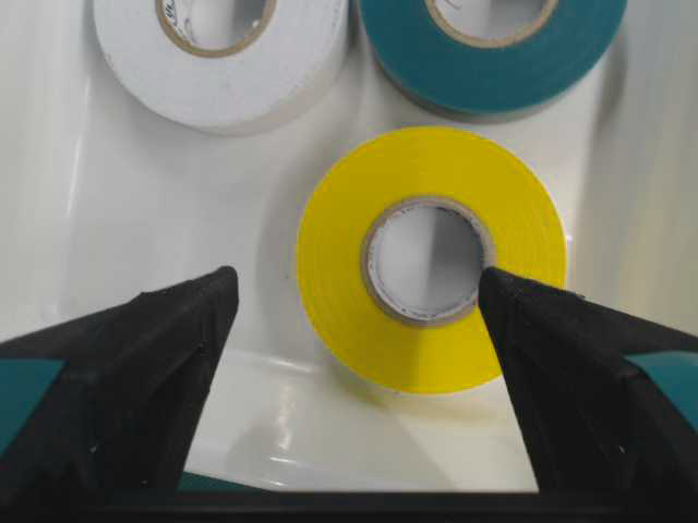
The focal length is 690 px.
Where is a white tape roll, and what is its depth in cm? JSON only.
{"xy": [245, 87], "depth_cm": 19.5}
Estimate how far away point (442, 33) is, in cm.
18.8
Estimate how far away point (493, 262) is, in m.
0.186
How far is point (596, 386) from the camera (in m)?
0.099
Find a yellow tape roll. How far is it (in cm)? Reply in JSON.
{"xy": [432, 163], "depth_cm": 18.8}
